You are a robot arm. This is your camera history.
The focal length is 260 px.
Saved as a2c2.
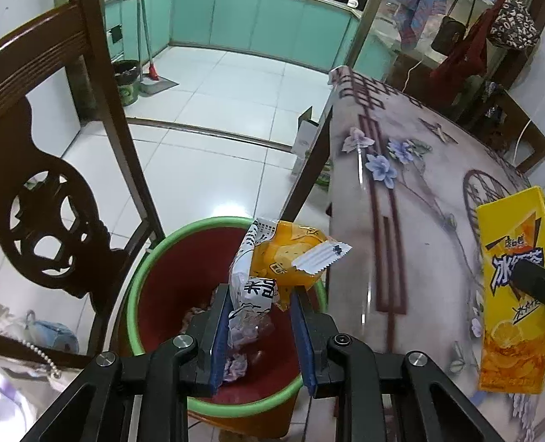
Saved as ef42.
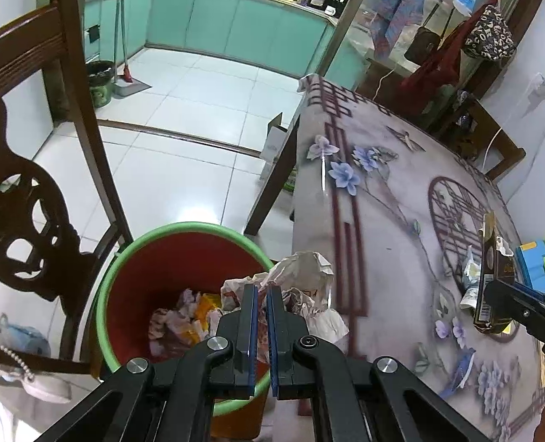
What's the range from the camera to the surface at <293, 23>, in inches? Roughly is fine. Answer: around 73 in
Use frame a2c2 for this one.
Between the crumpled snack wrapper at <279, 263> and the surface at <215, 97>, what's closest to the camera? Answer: the crumpled snack wrapper at <279, 263>
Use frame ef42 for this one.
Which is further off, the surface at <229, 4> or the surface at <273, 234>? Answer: the surface at <229, 4>
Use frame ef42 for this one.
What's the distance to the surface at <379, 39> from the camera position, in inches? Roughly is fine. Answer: around 31 in
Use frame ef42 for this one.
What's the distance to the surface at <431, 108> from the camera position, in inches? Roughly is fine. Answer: around 44 in
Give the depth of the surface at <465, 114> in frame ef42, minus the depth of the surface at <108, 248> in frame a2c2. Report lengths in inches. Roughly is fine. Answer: 21 in
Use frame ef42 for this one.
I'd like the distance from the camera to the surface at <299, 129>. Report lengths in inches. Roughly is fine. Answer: around 19 in
